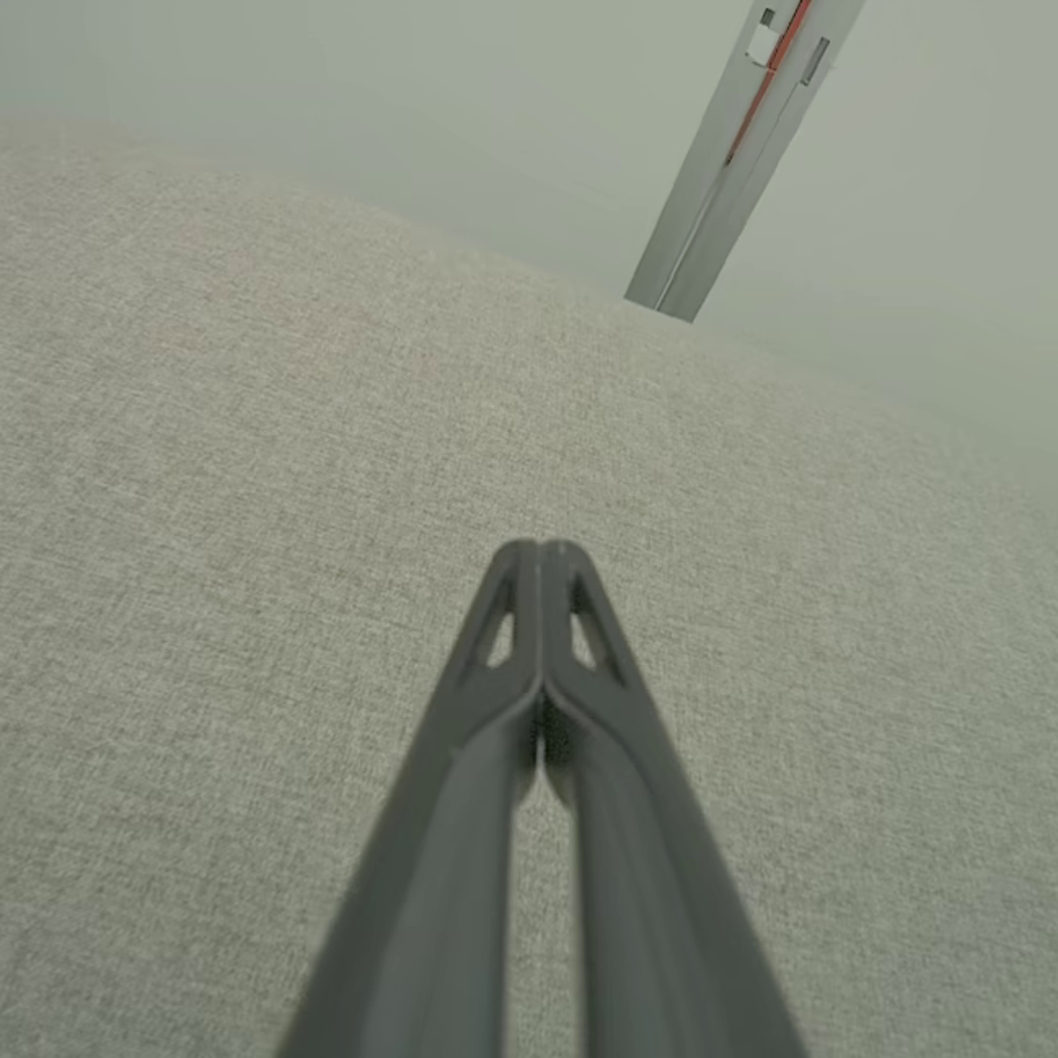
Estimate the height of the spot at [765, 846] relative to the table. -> 0.0 cm
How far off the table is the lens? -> 16.9 cm
